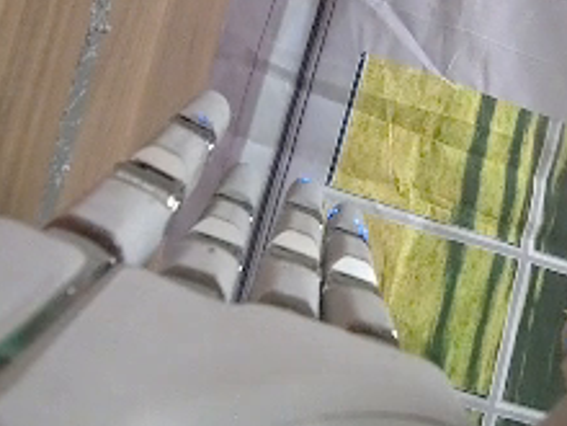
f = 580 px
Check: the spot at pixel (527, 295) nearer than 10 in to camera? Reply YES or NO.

NO

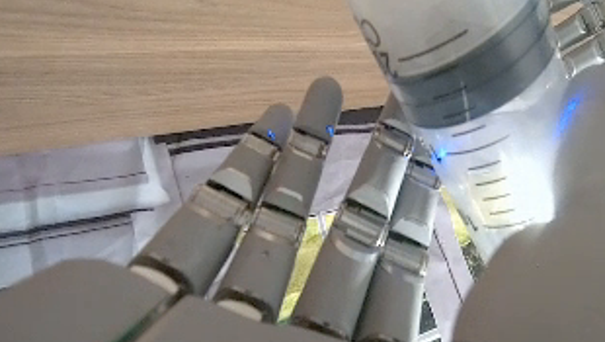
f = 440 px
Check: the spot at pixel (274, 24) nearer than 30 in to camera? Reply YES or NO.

YES

